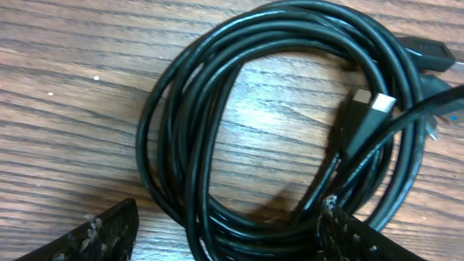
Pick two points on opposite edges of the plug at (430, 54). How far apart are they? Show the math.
True size ≈ 1.7 cm
Edges: (429, 70), (431, 40)
Size in pixels = √((431 - 429)² + (70 - 40)²) = 30 px
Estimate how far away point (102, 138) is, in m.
0.104
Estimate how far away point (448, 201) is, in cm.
13.5
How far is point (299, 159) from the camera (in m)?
0.120
